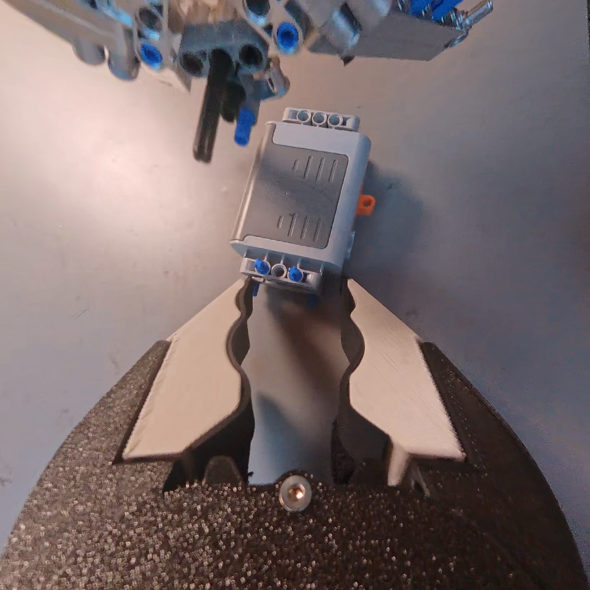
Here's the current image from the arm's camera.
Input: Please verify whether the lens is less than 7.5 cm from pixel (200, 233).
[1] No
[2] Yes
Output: 1
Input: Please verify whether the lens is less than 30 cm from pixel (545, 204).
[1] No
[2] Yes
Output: 2
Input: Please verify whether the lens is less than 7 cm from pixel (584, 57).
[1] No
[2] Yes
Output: 1
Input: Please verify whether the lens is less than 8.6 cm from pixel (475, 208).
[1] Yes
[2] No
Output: 2
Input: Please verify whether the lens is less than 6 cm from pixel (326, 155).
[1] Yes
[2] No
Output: 2
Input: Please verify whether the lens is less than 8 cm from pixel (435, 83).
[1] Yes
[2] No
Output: 2
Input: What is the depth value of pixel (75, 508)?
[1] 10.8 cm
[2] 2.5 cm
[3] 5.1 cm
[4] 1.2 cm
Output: 3
